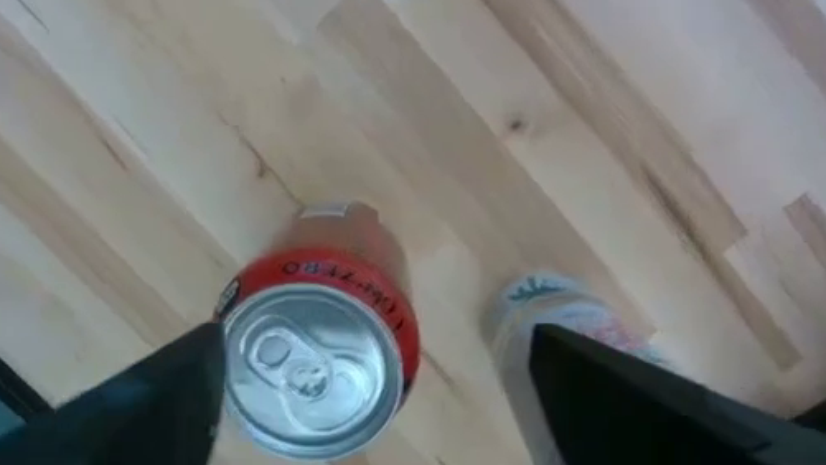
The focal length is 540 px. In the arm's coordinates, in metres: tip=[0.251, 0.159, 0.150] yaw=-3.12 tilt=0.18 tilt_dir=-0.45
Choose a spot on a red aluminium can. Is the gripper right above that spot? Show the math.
Red aluminium can: pixel (317, 358)
Where the gripper would land: (415, 208)
Offset right in the picture ≈ -0.022 m
Offset up in the picture ≈ -0.019 m
Picture right, in the arm's axes = (cos(yaw), sin(yaw)) = (cos(-3.12), sin(-3.12)) = (-1.000, -0.022)
Picture up, in the arm's axes = (-sin(yaw), cos(yaw)) = (0.022, -1.000)
Move = offset right · picture right + offset up · picture up = -0.022 · (-1.000, -0.022) + (-0.019) · (0.022, -1.000) = (0.022, 0.019) m
New position = tip + move = (0.251, 0.159) + (0.022, 0.019) = (0.273, 0.178) m
Distance to move = √(0.022² + 0.019²) = 0.029 m
Lined up (within 0.02 m)? 0.029 ≥ 0.02, so no
